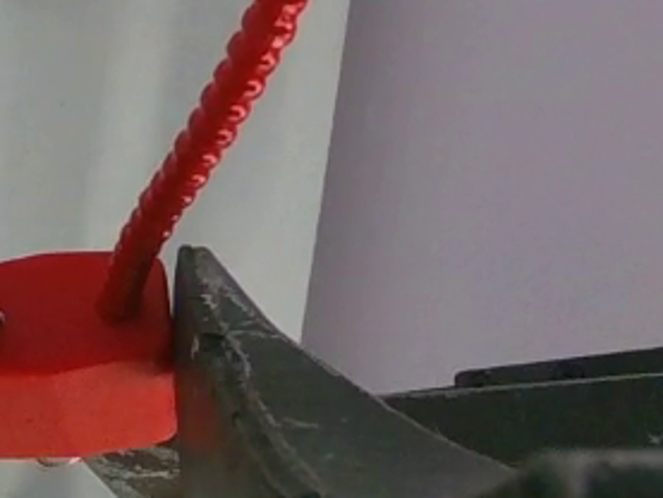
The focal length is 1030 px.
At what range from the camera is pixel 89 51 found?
0.56 m

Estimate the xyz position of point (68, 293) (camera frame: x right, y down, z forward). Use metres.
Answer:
(-0.036, 0.006, 0.139)

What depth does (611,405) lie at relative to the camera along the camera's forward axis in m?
0.22

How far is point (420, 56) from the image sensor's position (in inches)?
32.26

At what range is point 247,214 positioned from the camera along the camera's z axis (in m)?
0.71

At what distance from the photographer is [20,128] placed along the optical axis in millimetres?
522

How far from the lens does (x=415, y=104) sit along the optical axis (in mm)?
821

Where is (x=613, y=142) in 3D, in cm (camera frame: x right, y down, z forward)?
(18.3, -7.4, 75.3)

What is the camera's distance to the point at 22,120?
20.52 inches

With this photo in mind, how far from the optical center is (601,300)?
757mm

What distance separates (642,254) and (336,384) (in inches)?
26.60

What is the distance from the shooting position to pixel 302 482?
73mm

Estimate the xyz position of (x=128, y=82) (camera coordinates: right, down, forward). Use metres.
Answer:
(-0.118, -0.096, 0.587)
